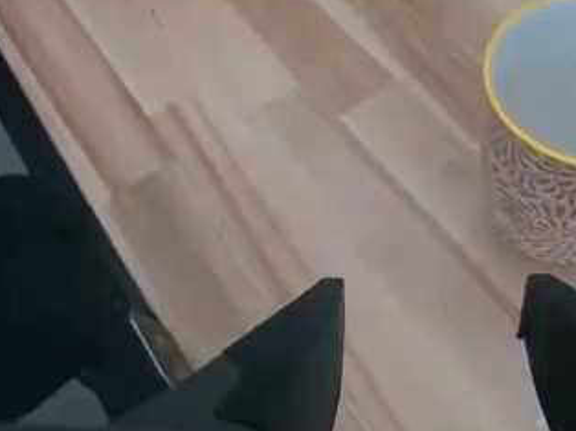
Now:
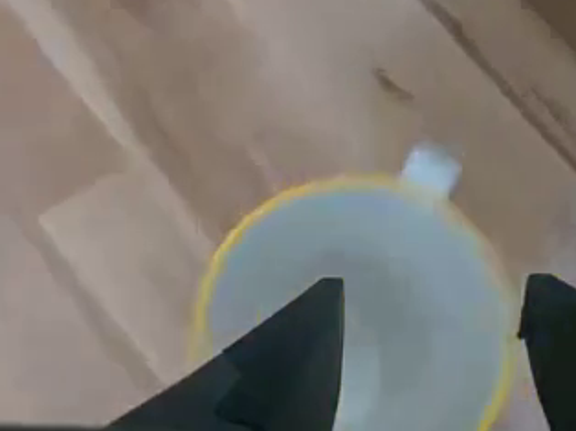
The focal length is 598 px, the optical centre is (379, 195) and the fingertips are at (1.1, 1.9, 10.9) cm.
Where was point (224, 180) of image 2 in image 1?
[467, 85]
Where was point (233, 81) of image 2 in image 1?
[466, 22]
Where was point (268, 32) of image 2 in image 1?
out of view
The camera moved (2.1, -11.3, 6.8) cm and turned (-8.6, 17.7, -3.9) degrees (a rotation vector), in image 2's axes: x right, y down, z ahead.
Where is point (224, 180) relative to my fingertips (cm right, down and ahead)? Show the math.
Same point in image 1: (467, 85)
Lens distortion: small
With the camera's turn undone = (467, 85) rotated by (8.6, -17.7, 3.9) degrees = (291, -12)
Disparity in y = -12 - 180 = -192 px
Pixels from centre = -12 - 195 = -207 px
Depth = (focal length × move down - pixels from centre × move ahead) / disparity = (598 × (-11.3) - (-207) × 6.8) / (-192) = (-6757.4 - (-1407.6)) / (-192) = -5349.8 / (-192) = 27.9 cm
Right of the camera = (x - centre x) × depth / focal length = (224 - 379) × 27.9 / 598 = -7.2 cm
Down from the camera = (y - centre y) × depth / focal length = (180 - 195) × 27.9 / 598 = -0.7 cm
Offset = (right, down, depth) - fingertips = (-7.2, -0.7, 27.9) - (1.1, 1.9, 10.9) = (-8.3, -2.6, 17.0) cm
Between the fingers? no
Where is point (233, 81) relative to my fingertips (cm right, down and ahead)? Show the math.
Same point in image 1: (466, 22)
Lens distortion: small
With the camera's turn undone = (466, 22) rotated by (8.6, -17.7, 3.9) degrees = (295, -81)
Disparity in y = -81 - 81 = -162 px
Pixels from centre = -81 - 195 = -276 px
Depth = (focal length × move down - pixels from centre × move ahead) / disparity = (598 × (-11.3) - (-276) × 6.8) / (-162) = (-6757.4 - (-1876.8)) / (-162) = -4880.6 / (-162) = 30.1 cm
Right of the camera = (x - centre x) × depth / focal length = (233 - 379) × 30.1 / 598 = -7.3 cm
Down from the camera = (y - centre y) × depth / focal length = (81 - 195) × 30.1 / 598 = -5.7 cm
Offset = (right, down, depth) - fingertips = (-7.3, -5.7, 30.1) - (1.1, 1.9, 10.9) = (-8.4, -7.6, 19.2) cm
Between the fingers? no
